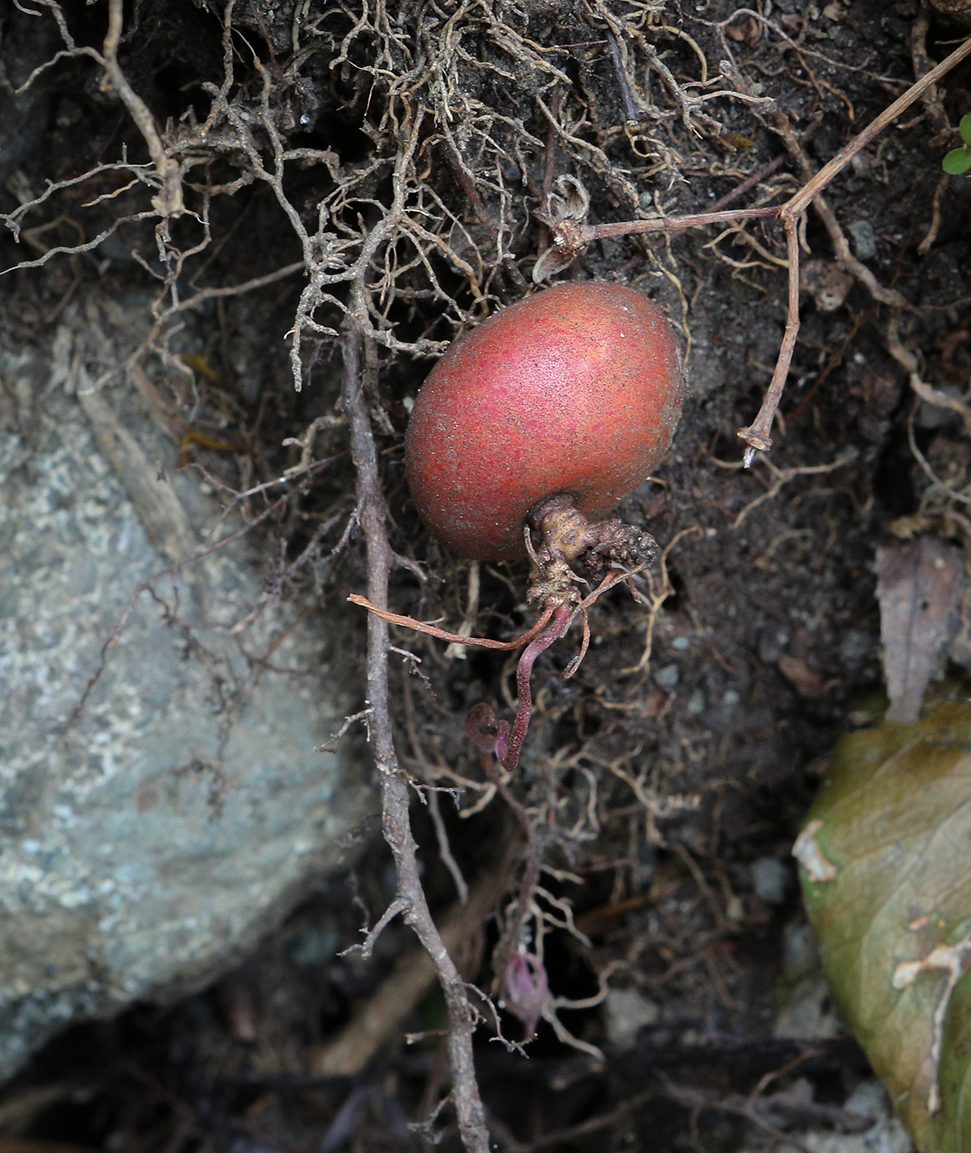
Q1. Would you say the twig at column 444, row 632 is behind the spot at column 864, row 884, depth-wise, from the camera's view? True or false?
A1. False.

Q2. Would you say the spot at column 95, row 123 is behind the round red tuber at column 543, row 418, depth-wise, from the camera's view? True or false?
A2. True.

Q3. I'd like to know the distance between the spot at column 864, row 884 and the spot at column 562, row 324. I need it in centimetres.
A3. It's about 7.5 centimetres.

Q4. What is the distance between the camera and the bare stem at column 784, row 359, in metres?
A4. The depth is 0.135 metres.

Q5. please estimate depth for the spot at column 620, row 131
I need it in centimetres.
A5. The camera is 14.1 centimetres from the spot at column 620, row 131.

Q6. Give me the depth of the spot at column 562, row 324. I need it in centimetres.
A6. Approximately 12.7 centimetres.

